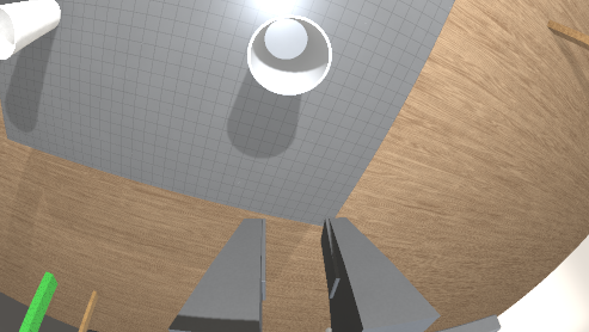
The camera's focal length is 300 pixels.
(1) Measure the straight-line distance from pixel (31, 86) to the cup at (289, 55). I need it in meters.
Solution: approx. 0.457 meters
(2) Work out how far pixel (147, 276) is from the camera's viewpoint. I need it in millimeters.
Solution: approx. 2021 millimeters
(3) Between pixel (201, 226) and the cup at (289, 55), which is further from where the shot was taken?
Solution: pixel (201, 226)
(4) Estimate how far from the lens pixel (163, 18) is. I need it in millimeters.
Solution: approx. 335 millimeters
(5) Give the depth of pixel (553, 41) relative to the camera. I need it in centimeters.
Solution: approx. 106.8 centimeters
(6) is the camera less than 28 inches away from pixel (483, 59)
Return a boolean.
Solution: false
